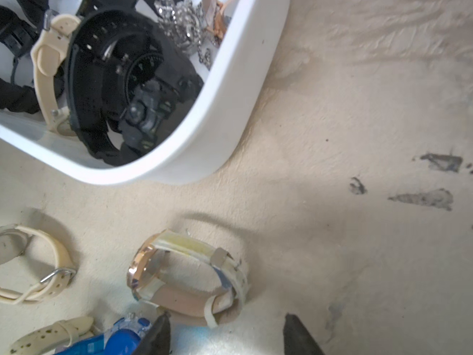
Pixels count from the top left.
Question: Let me know whether the beige watch seen at (192, 309) exceeds 3 centimeters in width. True or false?
Answer: True.

Question: How far away does the beige watch seen at (192, 309) sit from the point where this was shot? Reply in plain English.
Answer: Somewhere near 13.5 centimeters.

